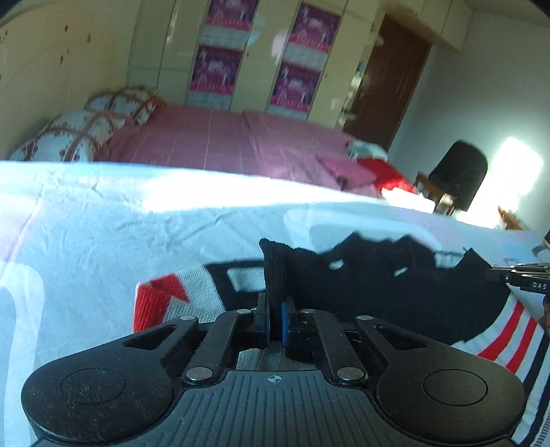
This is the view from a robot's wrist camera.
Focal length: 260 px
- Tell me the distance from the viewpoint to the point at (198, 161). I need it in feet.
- 3 ft
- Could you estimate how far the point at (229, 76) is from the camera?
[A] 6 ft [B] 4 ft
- [A]
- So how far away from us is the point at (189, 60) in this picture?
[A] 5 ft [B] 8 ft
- [A]
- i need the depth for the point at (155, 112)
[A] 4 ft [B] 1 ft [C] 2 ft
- [A]
